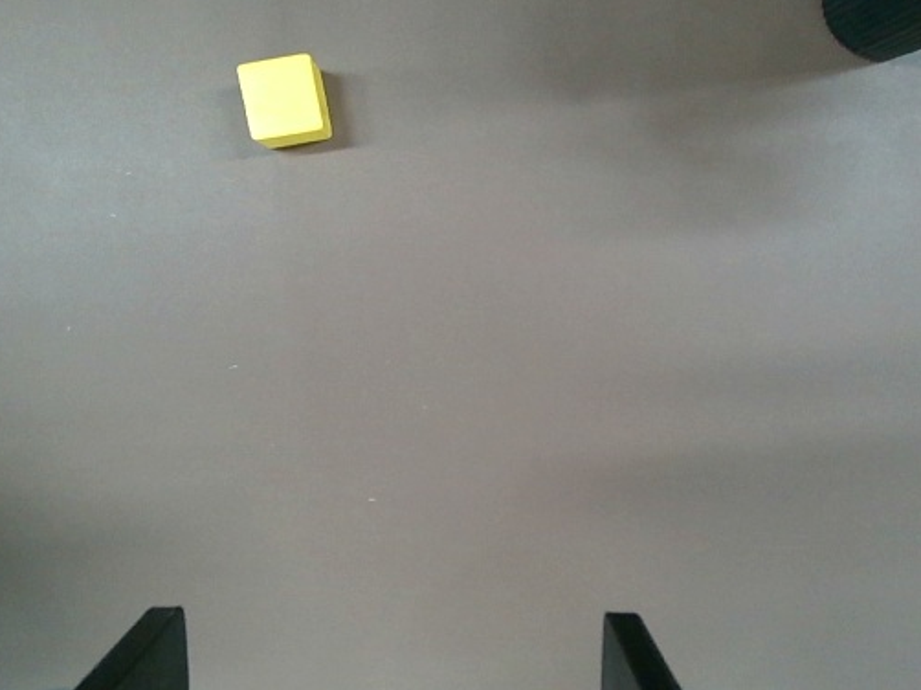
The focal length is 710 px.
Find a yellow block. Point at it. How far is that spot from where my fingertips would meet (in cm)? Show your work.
Where the fingertips would meet: pixel (401, 630), depth ≈ 16.4 cm
Yellow block: pixel (283, 89), depth ≈ 46.1 cm
Ahead = object depth − fingertip depth = 46.1 − 16.4 = 29.7 cm
Right of the fingertips ≈ -9.7 cm
Down from the fingertips ≈ -24.4 cm
Total distance = √(ahead² + right² + down²) = √(29.7² + (-9.7)² + (-24.4)²) = 39.6 cm
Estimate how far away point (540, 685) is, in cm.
60.9
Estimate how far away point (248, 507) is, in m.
0.578
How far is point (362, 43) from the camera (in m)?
0.505
